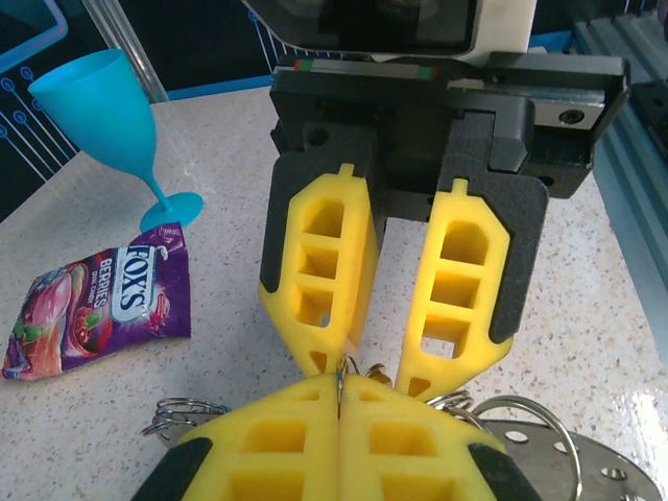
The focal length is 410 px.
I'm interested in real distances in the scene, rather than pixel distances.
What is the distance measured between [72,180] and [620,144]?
683mm

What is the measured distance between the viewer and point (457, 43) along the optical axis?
91 mm

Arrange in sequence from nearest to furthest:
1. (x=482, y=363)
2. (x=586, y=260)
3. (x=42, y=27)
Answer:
(x=482, y=363) < (x=586, y=260) < (x=42, y=27)

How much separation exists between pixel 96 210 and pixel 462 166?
526 mm

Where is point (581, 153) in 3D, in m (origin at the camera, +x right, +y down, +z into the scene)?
(0.073, -0.028, 0.118)

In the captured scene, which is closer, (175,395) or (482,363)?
(482,363)

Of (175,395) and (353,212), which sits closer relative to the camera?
(353,212)

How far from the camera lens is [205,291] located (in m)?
0.359

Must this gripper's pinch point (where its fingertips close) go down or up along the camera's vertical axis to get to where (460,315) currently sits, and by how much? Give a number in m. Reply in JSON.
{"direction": "up", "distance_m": 0.018}

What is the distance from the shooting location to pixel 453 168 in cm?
10.0

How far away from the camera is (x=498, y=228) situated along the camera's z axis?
0.318 feet

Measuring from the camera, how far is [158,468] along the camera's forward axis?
0.057m

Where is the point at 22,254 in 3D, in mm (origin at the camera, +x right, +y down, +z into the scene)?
(-368, 5, 474)

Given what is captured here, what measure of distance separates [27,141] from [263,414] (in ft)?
2.267

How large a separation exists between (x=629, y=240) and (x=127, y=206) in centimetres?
51.5

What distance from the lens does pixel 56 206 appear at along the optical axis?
21.25 inches

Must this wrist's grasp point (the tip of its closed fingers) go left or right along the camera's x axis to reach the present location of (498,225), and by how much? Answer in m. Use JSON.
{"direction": "right", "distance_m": 0.038}

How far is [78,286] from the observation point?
35.1cm

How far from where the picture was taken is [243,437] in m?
0.066

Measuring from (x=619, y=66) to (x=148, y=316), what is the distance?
0.323 meters

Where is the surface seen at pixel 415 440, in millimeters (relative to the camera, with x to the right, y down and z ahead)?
(14, 34, 71)

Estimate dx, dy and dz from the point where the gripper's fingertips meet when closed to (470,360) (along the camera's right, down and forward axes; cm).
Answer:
(3.2, -0.8, 0.5)

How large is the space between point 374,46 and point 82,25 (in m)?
0.781

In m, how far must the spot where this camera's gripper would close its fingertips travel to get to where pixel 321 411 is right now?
0.021

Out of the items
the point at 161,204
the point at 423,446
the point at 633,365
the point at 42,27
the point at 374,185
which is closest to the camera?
the point at 423,446

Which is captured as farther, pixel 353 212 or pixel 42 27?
pixel 42 27

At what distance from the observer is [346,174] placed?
0.108 metres
